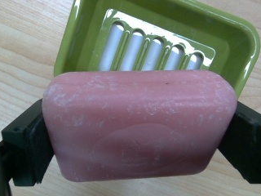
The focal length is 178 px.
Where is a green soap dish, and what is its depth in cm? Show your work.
Position in the image: (233, 30)
Endpoints: (64, 31), (258, 53)
Size in the image = √((258 − 64)² + (53 − 31)²) = 195 px
Real size ≈ 12.9 cm
Depth = focal length × real size ÷ size in the image = 178 × 12.9 ÷ 195 = 11.8 cm
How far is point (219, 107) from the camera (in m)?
0.06
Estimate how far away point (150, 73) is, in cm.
7.1
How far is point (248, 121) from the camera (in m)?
0.07
